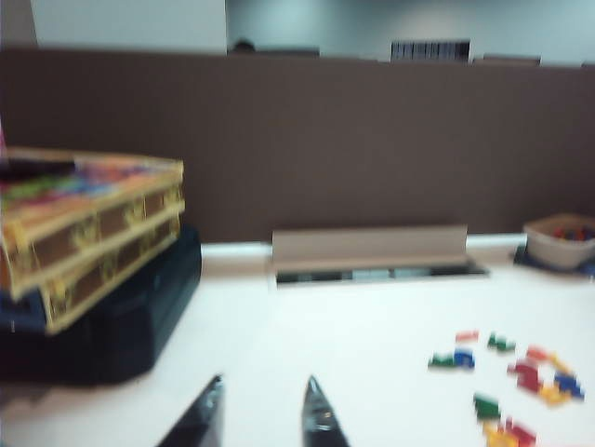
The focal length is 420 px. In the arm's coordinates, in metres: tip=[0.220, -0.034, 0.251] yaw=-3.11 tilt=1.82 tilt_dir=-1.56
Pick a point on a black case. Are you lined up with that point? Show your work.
Black case: pixel (116, 342)
Where the gripper would land if lowered vertically: below the image
Offset right in the image ≈ -0.184 m
Offset up in the image ≈ 0.304 m
Image right, in the arm's axes = (cos(yaw), sin(yaw)) = (cos(-3.11), sin(-3.11)) = (-1.000, -0.032)
Image up, in the arm's axes = (-sin(yaw), cos(yaw)) = (0.032, -1.000)
Move = offset right * image right + offset up * image up = -0.184 * (-1.000, -0.032) + 0.304 * (0.032, -1.000) = (0.194, -0.298) m
New position = tip + move = (0.220, -0.034) + (0.194, -0.298) = (0.414, -0.332) m
Length of the move = sqrt(0.194^2 + (-0.298)^2) = 0.356 m
Lined up (within 0.02 m)? 0.356 >= 0.02, so no
